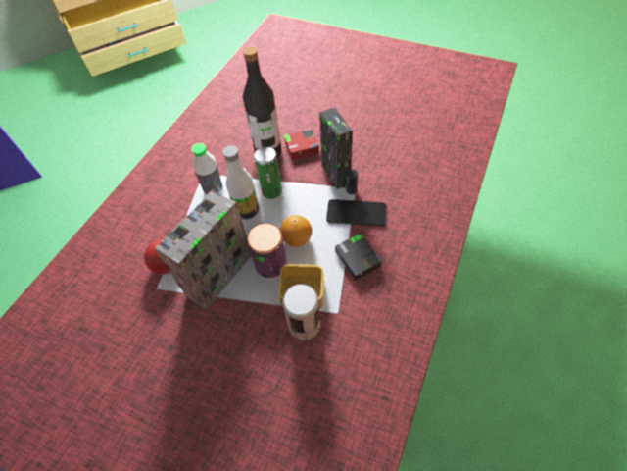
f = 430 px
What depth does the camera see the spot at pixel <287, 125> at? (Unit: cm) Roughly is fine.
124
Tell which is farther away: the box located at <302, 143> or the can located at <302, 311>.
box
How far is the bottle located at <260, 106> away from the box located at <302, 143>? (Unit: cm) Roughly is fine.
18
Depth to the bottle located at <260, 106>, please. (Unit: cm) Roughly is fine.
101
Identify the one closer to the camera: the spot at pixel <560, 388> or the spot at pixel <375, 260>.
spot at pixel <375, 260>
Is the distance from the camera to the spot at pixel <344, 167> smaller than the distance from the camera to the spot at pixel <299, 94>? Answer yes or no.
yes
